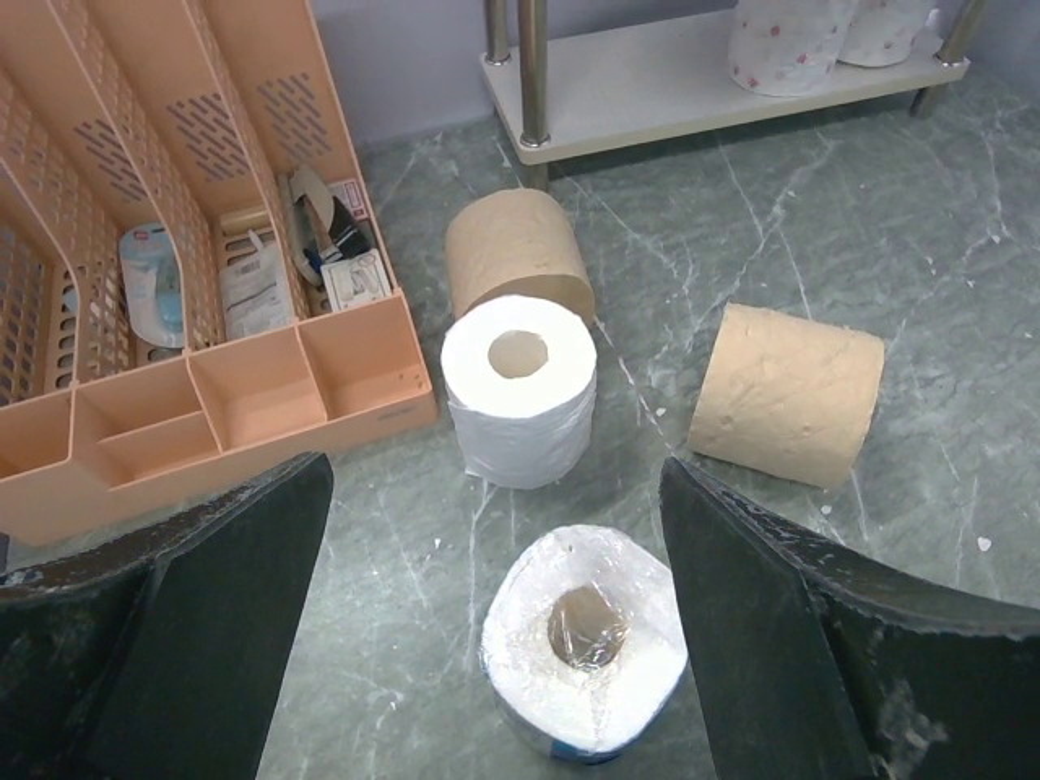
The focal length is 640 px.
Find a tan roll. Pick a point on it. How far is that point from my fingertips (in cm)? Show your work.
Where the fingertips would meet: at (523, 474), depth: about 14.9 cm
Tan roll: at (788, 394), depth: about 41.1 cm
Forward = object depth - fingertip depth = 41.1 - 14.9 = 26.2 cm
Right of the fingertips: about 17.4 cm
Down from the fingertips: about -1.9 cm
Total distance = sqrt(forward^2 + right^2 + down^2) = sqrt(26.2^2 + 17.4^2 + (-1.9)^2) = 31.5 cm
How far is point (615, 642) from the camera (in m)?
0.316
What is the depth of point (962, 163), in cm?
67.9
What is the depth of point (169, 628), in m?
0.087
